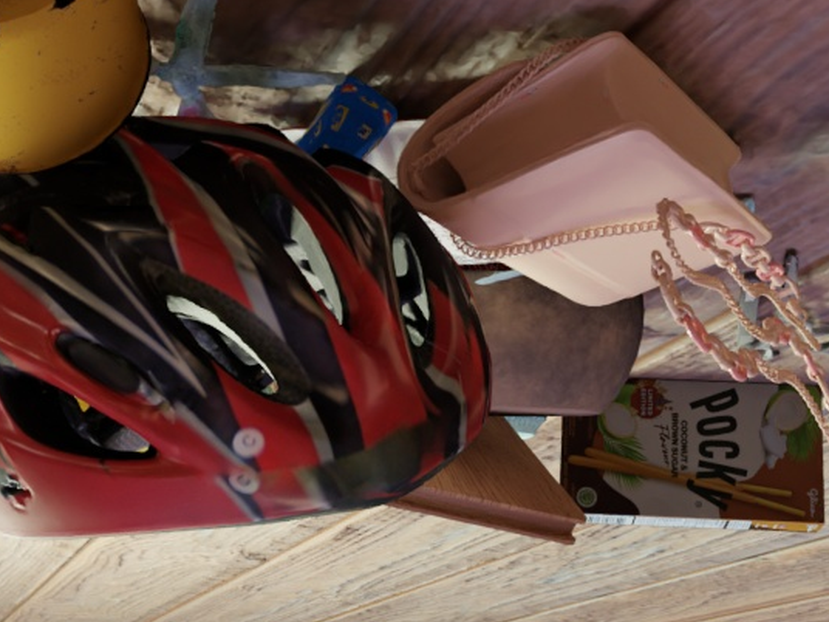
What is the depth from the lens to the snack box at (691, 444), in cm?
102.1
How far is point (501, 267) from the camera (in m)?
0.72
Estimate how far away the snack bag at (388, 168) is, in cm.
71.5
